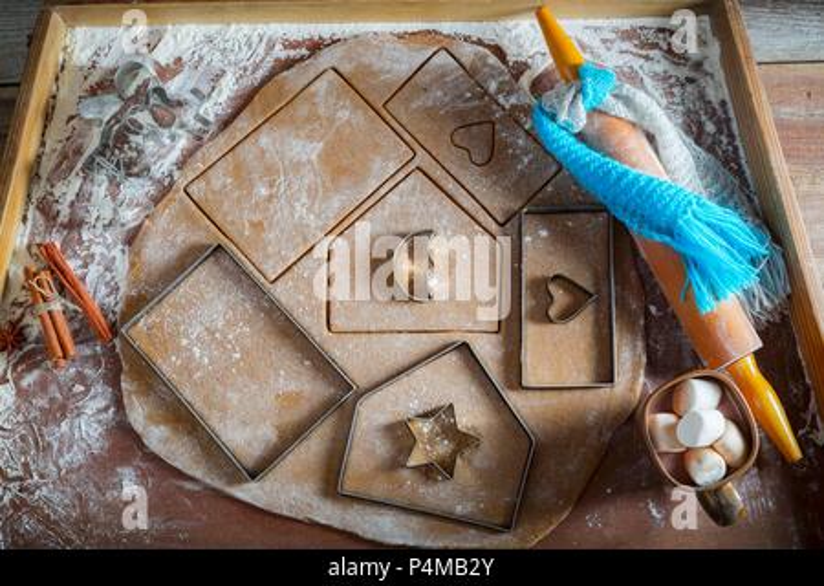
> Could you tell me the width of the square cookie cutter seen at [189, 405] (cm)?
10.9 centimetres
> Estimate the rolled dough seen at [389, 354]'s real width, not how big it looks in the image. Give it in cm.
40.5 centimetres
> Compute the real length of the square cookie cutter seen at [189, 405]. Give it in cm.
16.1 centimetres
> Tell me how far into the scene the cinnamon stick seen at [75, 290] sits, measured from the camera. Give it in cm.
107.0 centimetres
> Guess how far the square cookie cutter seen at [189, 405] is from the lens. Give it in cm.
105.6 centimetres
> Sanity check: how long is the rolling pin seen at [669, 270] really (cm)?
39.0 centimetres
